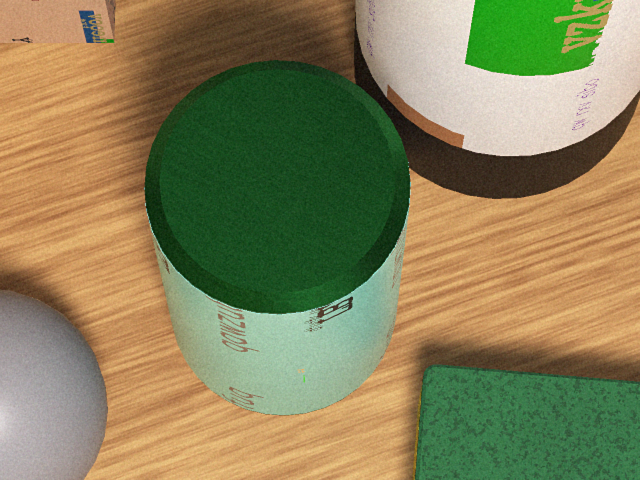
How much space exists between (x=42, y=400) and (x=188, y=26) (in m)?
0.148

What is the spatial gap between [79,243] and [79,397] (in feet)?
0.260

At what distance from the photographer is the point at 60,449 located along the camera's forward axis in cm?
64.6

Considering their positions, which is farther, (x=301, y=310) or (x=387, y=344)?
(x=387, y=344)

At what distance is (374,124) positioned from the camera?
0.599 metres

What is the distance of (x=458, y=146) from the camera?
0.683 m

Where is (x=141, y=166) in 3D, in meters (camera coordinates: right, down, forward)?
(-0.054, -0.022, 0.724)

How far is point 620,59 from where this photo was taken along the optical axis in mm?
631

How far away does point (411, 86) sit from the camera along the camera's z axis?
661 mm

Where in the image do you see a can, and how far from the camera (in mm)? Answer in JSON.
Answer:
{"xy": [279, 233], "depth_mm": 591}

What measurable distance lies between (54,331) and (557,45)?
0.521 ft

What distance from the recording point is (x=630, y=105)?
695mm

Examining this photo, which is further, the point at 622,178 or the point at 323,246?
the point at 622,178

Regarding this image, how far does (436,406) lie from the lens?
66.3cm

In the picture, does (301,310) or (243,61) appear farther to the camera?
(243,61)

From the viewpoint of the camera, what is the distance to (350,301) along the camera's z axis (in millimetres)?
599

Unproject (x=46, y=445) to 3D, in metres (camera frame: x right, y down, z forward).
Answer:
(-0.073, 0.055, 0.643)

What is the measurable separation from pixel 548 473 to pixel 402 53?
0.121 meters
